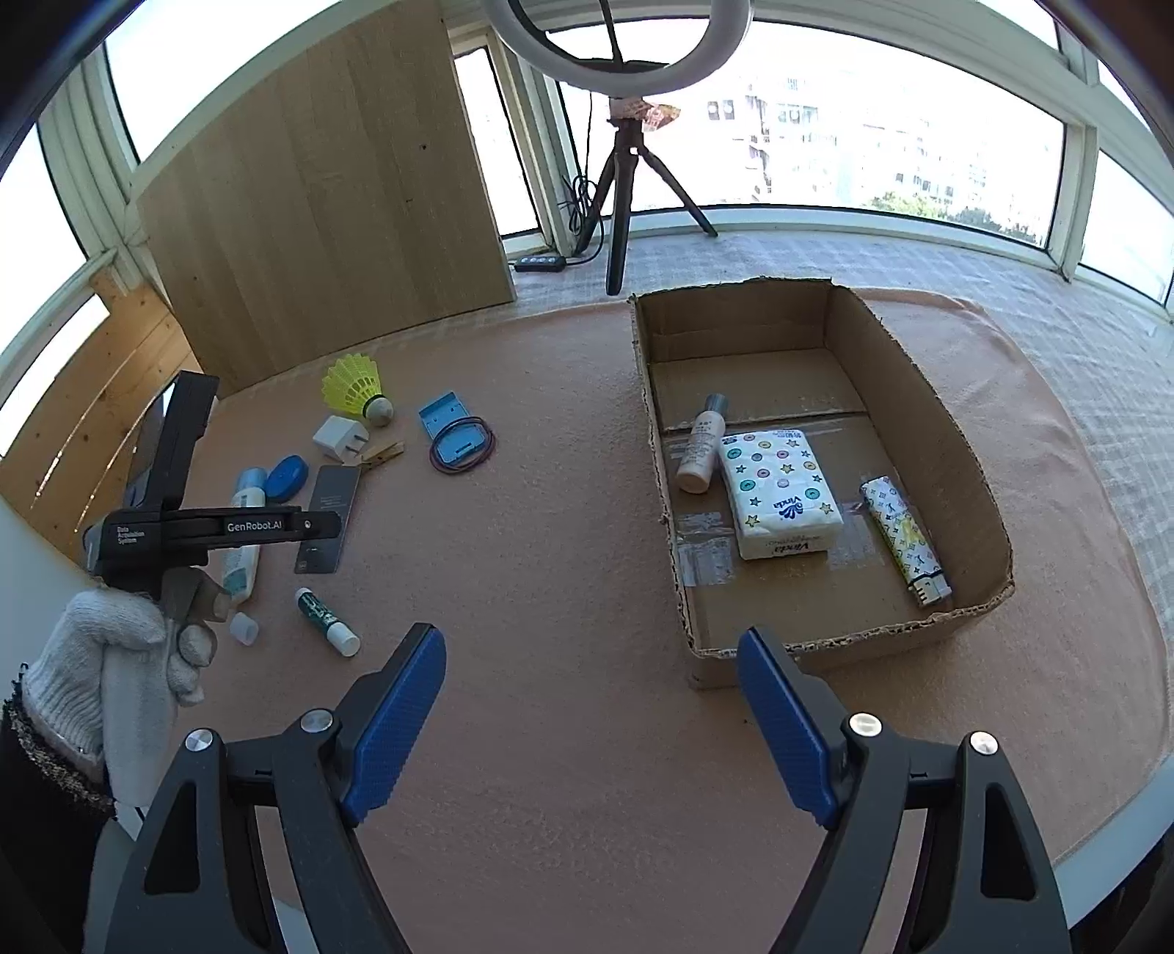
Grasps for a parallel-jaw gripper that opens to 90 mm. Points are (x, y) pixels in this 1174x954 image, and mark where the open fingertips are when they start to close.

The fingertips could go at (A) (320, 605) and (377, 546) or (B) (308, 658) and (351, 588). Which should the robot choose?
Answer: B

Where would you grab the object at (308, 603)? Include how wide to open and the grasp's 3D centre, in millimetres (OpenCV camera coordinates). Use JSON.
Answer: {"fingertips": [[314, 644], [343, 602]], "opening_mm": 38, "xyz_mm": [-176, 78, 263]}

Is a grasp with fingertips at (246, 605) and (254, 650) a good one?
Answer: No

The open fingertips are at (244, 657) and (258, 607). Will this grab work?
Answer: Yes

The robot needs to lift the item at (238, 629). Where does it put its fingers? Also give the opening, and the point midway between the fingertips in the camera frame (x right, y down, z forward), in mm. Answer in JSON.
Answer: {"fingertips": [[232, 658], [262, 600]], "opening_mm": 57, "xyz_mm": [-272, 96, 274]}

